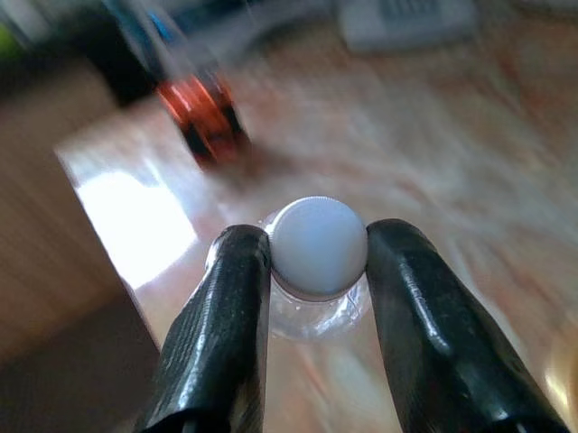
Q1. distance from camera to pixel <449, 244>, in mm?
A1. Pixel <449, 244> sits about 337mm away.

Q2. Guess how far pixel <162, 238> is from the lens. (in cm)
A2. The camera is 41cm from pixel <162, 238>.

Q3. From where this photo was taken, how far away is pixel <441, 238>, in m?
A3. I'd estimate 0.34m.

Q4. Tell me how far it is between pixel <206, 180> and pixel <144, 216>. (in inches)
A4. Around 3in.

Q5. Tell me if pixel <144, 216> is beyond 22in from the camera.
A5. No.

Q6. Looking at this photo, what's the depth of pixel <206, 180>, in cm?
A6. Close to 46cm.

